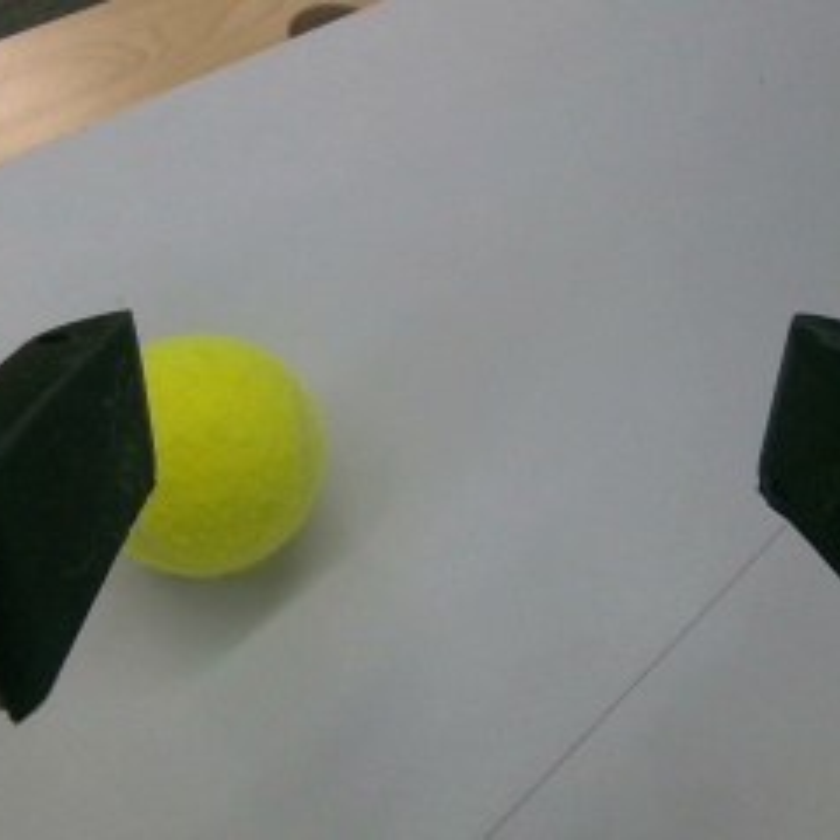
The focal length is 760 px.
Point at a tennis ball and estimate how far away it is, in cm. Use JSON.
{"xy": [232, 453], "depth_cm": 18.4}
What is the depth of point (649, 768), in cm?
21.5
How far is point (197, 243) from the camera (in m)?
0.291
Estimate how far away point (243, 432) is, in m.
0.186
